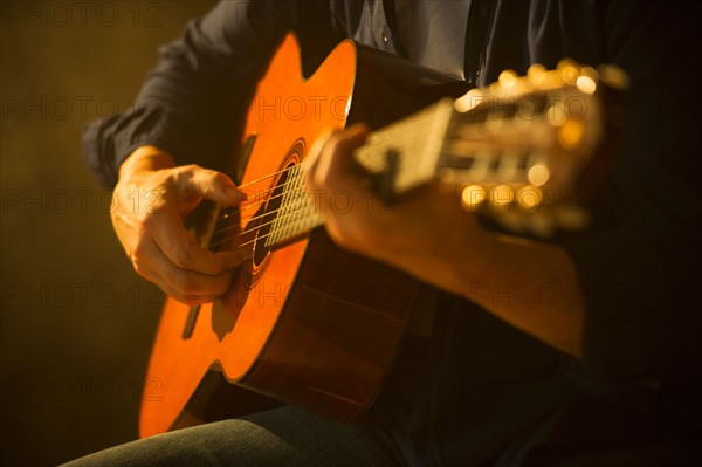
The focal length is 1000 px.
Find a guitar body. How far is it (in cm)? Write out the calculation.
Pixel: (290, 284)
Endpoints: (248, 411), (353, 46)
Size in pixels = √((353 - 248)² + (411 - 46)²) = 380 px
True size ≈ 35.3 cm
Depth = focal length · true size / size in pixels = 1000 · 35.3 / 380 = 92.9 cm
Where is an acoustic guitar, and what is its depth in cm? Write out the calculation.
Pixel: (332, 288)
Endpoints: (143, 404), (575, 63)
Size in pixels = √((575 - 143)² + (404 - 63)²) = 550 px
True size ≈ 49.6 cm
Depth = focal length · true size / size in pixels = 1000 · 49.6 / 550 = 90.2 cm
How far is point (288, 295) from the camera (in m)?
0.88
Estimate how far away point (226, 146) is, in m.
1.30
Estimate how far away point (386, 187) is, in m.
0.71
